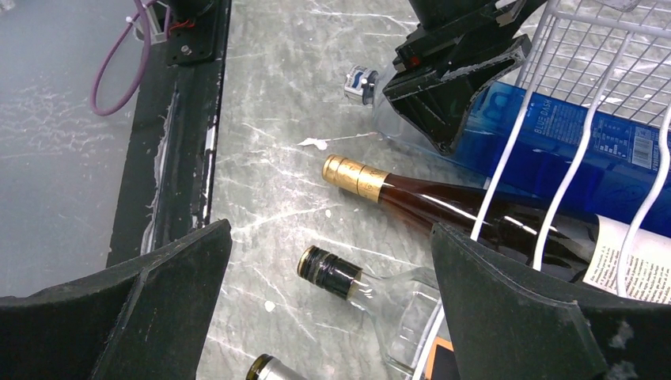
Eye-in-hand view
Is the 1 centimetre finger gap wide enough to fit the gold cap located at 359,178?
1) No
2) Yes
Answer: 1
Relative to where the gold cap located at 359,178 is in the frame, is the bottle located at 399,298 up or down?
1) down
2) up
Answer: 1
